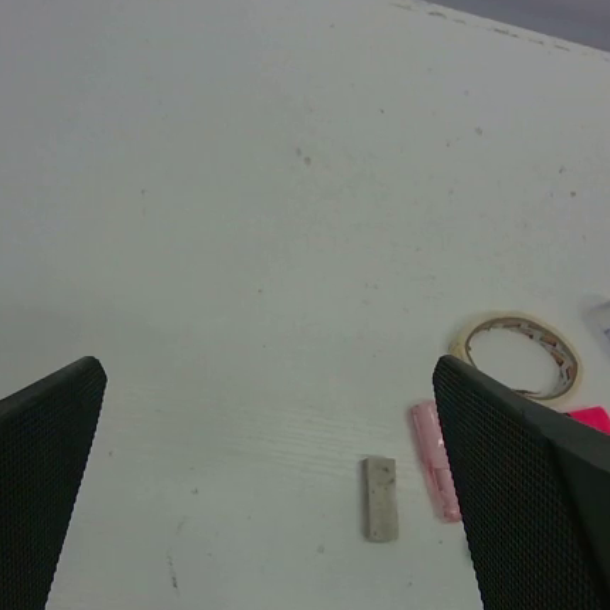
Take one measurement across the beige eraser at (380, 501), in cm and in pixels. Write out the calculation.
True span ≈ 5.6 cm
Opposite edges: (378, 457), (382, 542)
Span in pixels = sqrt((382 - 378)^2 + (542 - 457)^2) = 85 px
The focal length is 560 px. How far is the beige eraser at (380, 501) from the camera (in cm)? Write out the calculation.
Distance = focal length * true span / span in pixels = 560 * 5.6 / 85 = 36.9 cm
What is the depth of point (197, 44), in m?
0.509
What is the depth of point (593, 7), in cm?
60.9
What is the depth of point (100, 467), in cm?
36.2
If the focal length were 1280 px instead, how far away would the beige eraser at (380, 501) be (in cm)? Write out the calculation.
Distance = focal length * true span / span in pixels = 1280 * 5.6 / 85 = 84.3 cm
